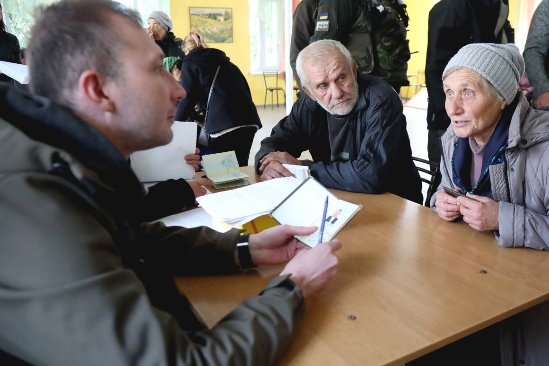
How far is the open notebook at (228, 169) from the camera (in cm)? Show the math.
Opposite edges: (202, 156), (248, 184)
Physical size ≈ 24.1 cm
Size in pixels = √((248 - 202)² + (184 - 156)²) = 54 px
Focal length ≈ 460 px
Distance from the camera = focal length · physical size / size in pixels = 460 · 24.1 / 54 = 205.3 cm
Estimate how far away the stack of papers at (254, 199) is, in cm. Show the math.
Opposite edges: (200, 206), (301, 182)
Physical size ≈ 35.5 cm
Size in pixels = √((301 - 200)² + (206 - 182)²) = 104 px
Distance from the camera = focal length · physical size / size in pixels = 460 · 35.5 / 104 = 157.0 cm
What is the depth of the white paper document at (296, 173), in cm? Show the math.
Opposite edges: (285, 164), (301, 182)
Physical size ≈ 10.7 cm
Size in pixels = √((301 - 285)² + (182 - 164)²) = 24 px
Distance from the camera = focal length · physical size / size in pixels = 460 · 10.7 / 24 = 205.1 cm
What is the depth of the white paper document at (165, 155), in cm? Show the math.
Opposite edges: (132, 153), (194, 153)
Physical size ≈ 27.6 cm
Size in pixels = 194 - 132 = 62 px
Distance from the camera = focal length · physical size / size in pixels = 460 · 27.6 / 62 = 204.8 cm
